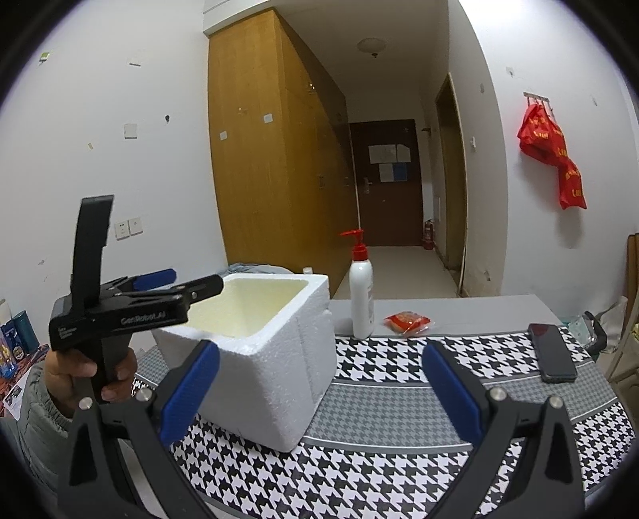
(1) Distance of the point at (370,102) from the lens?
Solution: About 10.2 ft.
(2) Which is further into the scene, the point at (258,111) or the point at (222,164)?
Solution: The point at (222,164).
(3) How far is the point at (258,111) from the point at (441,191)?
Solution: About 7.8 ft.
(4) How much distance separates the camera from the point at (296,80)?
Solution: About 4.7 ft.
(5) Tell me the distance between the camera and the point at (193,194).
Solution: About 4.5 ft.
(6) Please report the distance between the lens and the point at (441,191).
Solution: About 8.8 ft.
(7) Give an estimate of the distance between the point at (222,164) and the point at (193,194).
Solution: About 1.0 ft.
